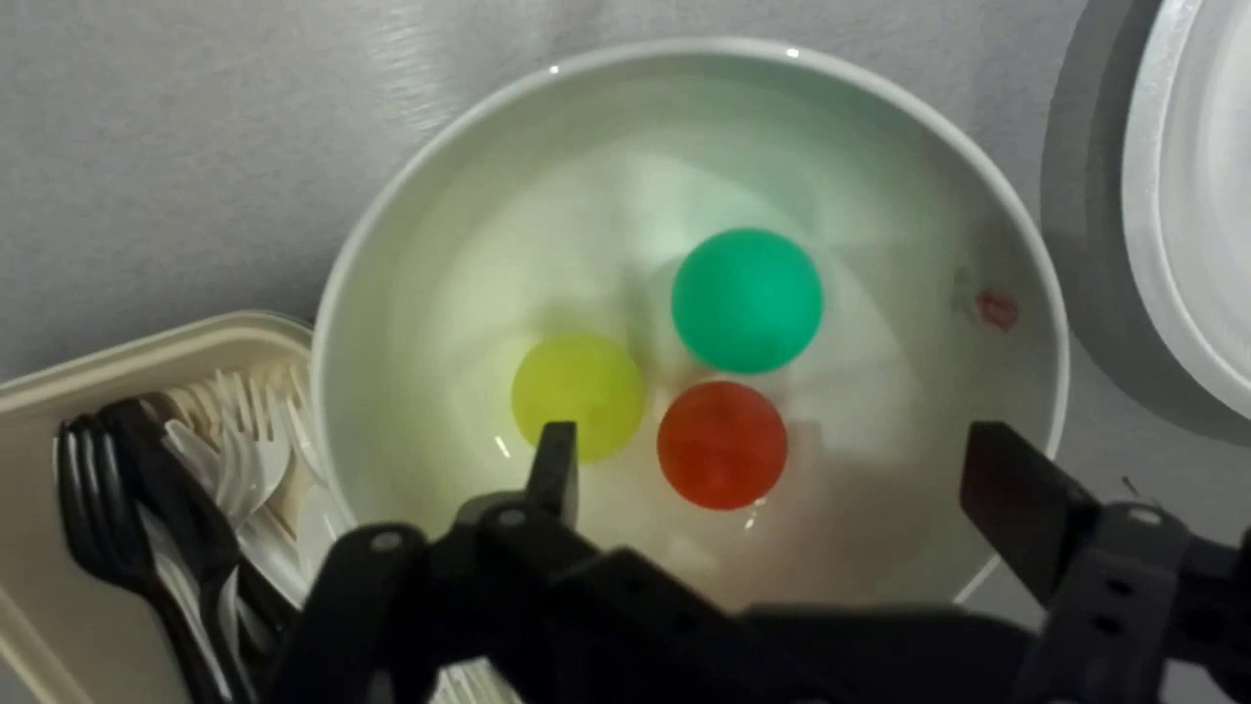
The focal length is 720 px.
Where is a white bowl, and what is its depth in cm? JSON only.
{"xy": [470, 195], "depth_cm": 17.7}
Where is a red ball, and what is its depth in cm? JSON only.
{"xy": [721, 447], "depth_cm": 20.5}
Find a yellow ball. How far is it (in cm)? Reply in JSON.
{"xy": [579, 385], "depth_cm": 20.4}
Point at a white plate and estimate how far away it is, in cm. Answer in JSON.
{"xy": [1208, 206], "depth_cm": 22.0}
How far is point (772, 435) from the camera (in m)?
0.20
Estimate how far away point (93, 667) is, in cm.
24.6
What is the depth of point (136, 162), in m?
0.22
